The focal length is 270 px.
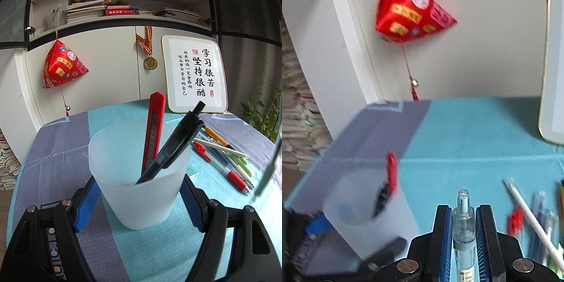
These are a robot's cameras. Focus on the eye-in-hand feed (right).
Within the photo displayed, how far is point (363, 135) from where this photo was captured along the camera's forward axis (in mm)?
517

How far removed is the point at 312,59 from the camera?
807 mm

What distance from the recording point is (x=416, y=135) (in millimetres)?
468

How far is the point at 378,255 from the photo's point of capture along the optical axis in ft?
0.689

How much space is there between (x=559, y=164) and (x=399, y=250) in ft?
0.766

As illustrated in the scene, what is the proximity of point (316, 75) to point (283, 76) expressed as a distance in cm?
33.2

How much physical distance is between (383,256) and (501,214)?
149 mm

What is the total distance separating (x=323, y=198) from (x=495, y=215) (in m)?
0.256

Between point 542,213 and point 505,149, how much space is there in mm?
128

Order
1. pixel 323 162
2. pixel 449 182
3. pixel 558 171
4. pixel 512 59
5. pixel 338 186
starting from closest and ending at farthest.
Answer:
pixel 338 186 < pixel 558 171 < pixel 449 182 < pixel 323 162 < pixel 512 59

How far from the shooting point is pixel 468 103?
515 mm

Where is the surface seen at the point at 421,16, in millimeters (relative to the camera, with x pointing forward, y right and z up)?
(573, -9, 281)

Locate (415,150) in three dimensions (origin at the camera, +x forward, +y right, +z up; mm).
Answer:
(434, -12, -15)

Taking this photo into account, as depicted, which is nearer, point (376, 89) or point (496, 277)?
point (496, 277)

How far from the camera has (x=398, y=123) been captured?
0.518 meters

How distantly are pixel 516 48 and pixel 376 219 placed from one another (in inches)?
22.45

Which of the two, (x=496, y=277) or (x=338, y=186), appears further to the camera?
(x=338, y=186)

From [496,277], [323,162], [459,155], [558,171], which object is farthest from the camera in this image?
[323,162]

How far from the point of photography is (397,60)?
77.3 cm

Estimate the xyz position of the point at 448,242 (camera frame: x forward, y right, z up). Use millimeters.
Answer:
(96, 9, -38)

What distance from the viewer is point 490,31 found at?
62.0 cm

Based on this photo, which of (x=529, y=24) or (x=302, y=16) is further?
(x=302, y=16)

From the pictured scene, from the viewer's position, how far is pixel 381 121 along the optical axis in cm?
54.2
